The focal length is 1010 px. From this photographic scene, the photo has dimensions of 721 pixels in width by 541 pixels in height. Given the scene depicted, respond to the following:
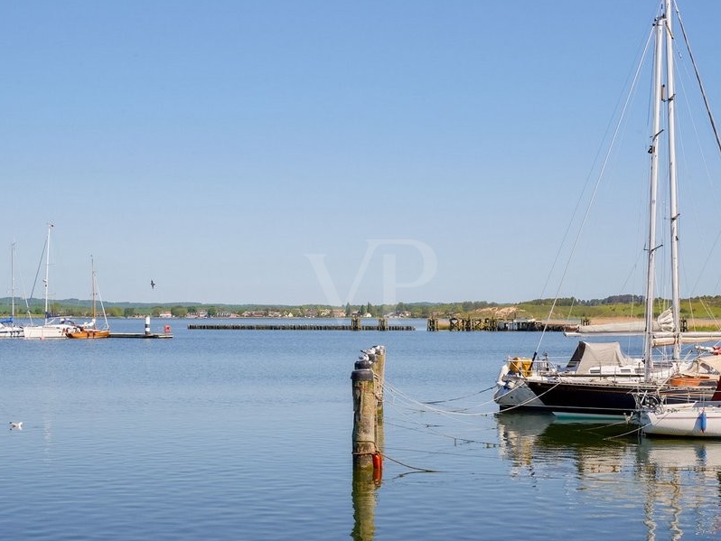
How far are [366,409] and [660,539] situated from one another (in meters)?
7.40

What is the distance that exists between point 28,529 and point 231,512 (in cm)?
403

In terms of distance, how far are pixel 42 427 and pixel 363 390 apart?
57.5 ft

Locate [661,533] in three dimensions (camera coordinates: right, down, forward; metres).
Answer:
(5.77, 5.04, 19.22)

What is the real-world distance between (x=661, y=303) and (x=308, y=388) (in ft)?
64.6

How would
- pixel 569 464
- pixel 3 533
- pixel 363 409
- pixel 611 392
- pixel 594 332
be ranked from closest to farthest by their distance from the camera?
1. pixel 3 533
2. pixel 363 409
3. pixel 569 464
4. pixel 611 392
5. pixel 594 332

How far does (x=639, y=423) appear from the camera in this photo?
3403cm

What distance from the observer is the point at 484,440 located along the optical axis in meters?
34.3

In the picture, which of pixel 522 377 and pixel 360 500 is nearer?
pixel 360 500

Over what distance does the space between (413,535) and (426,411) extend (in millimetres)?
24754

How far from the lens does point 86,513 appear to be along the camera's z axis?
818 inches

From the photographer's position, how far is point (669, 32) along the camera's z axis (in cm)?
4179

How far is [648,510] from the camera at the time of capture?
21.5 m

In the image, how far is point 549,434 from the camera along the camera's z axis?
36.6 m

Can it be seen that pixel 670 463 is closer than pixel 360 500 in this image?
No

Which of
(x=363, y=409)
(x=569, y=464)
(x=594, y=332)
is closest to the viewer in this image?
(x=363, y=409)

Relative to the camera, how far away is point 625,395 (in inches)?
1510

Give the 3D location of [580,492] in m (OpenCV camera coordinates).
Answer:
(5.23, 5.28, 23.88)

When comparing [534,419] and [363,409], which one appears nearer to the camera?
[363,409]

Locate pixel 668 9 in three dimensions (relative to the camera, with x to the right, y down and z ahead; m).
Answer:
(12.76, -10.82, 41.90)

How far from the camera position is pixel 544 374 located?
41.6 m

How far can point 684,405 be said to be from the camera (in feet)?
109

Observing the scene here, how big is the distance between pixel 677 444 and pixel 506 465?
7793 millimetres
